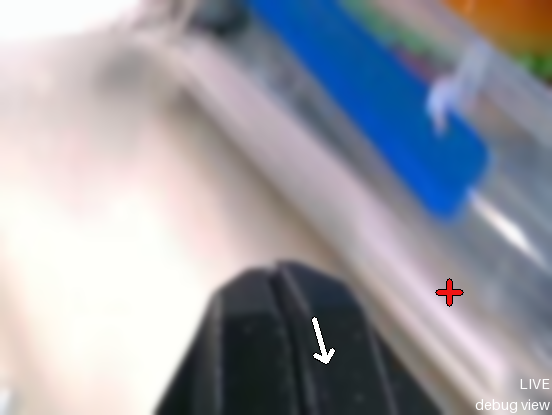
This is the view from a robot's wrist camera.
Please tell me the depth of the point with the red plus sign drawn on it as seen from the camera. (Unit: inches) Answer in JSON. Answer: {"answer_in": 7.7}
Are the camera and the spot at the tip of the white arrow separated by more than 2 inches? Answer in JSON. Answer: {"answer": true}
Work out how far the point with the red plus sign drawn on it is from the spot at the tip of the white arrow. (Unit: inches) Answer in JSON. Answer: {"answer_in": 5.3}
